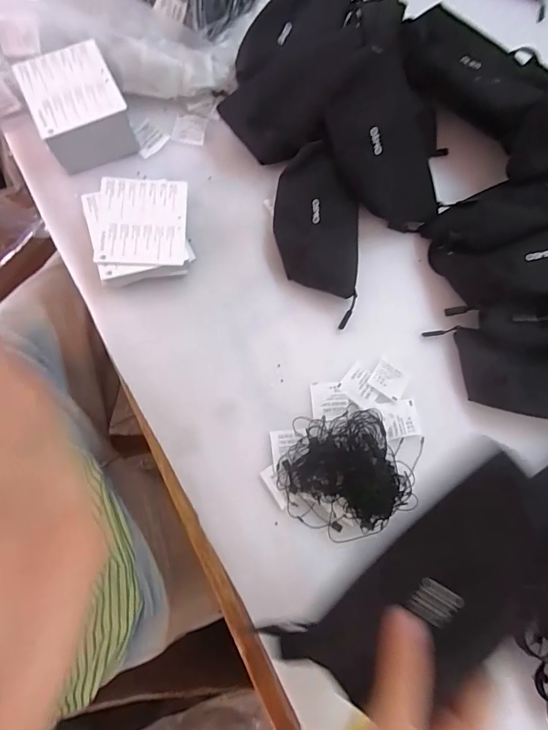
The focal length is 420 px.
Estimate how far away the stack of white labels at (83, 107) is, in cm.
47.0
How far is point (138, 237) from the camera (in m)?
0.44
